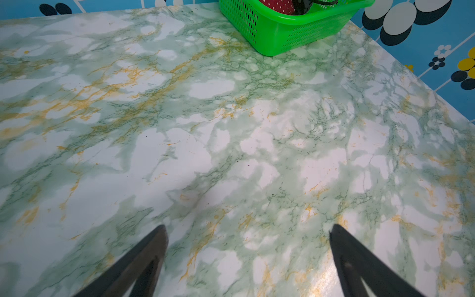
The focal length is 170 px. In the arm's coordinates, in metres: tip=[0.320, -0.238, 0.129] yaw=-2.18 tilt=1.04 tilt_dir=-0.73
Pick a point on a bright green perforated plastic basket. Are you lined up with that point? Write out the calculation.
Bright green perforated plastic basket: at (276, 32)
Spot straight below the gripper: (223, 242)
Error right in the image ≈ 0.068 m
Error up in the image ≈ 0.315 m
Image right, in the arm's axes = (cos(yaw), sin(yaw)) = (cos(-2.18), sin(-2.18)) = (-0.572, -0.820)
Image up, in the arm's axes = (-sin(yaw), cos(yaw)) = (0.820, -0.572)
Move = error right * image right + error up * image up = 0.068 * (-0.572, -0.820) + 0.315 * (0.820, -0.572) = (0.219, -0.236) m
Goal = tip + move = (0.320, -0.238) + (0.219, -0.236) = (0.539, -0.474) m
Distance to move = sqrt(0.219^2 + (-0.236)^2) = 0.322 m
Lined up (within 0.02 m)? 0.322 >= 0.02, so no
